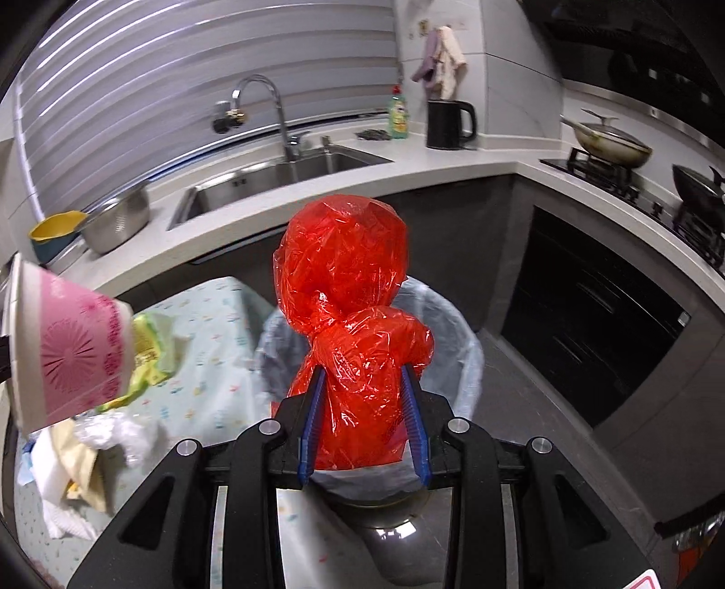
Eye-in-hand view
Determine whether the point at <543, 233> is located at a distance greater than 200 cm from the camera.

no

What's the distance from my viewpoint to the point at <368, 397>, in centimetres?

10.6 cm

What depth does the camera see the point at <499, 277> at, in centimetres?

99.2 cm

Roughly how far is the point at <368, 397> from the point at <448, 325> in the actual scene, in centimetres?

24.7 cm

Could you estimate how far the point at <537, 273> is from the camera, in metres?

0.811 m

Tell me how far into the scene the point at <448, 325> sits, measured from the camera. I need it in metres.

0.331 m

